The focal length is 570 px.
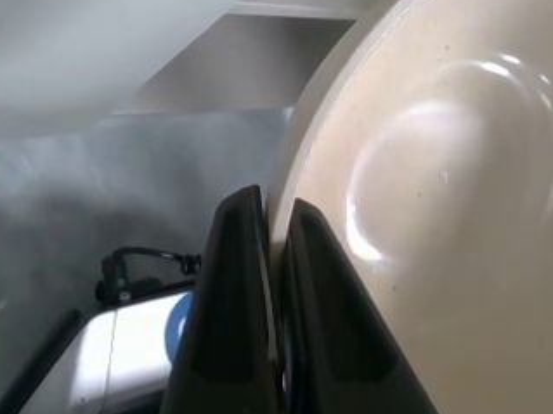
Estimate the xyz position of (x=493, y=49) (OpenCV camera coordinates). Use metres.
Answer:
(0.062, -0.045, 0.171)

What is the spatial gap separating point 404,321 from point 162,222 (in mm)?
655

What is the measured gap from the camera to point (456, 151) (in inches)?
7.34

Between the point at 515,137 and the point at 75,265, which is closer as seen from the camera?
the point at 515,137

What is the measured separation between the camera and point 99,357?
49.8 cm

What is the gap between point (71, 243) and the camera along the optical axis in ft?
2.396

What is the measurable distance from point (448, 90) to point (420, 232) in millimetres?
46

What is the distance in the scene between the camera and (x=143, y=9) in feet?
0.976

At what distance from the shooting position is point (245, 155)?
91.0cm

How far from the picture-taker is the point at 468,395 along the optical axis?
190 mm

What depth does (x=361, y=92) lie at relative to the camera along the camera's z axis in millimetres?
155

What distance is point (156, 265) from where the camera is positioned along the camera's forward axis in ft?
1.889

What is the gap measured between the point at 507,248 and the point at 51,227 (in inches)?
25.09

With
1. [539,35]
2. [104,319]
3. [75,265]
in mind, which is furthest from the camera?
[75,265]

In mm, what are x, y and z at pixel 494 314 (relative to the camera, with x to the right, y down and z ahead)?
(75, 38, 200)

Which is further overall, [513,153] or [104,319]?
[104,319]

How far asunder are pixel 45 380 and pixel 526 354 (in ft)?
1.358

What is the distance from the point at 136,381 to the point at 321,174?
0.420 meters

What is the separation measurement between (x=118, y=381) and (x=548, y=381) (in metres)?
0.406

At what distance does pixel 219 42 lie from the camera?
724mm

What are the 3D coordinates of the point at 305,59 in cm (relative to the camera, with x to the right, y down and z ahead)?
(3.8, -20.1, 79.4)

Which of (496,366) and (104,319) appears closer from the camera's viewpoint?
(496,366)

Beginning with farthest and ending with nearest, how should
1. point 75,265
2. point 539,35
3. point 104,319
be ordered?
point 75,265, point 104,319, point 539,35
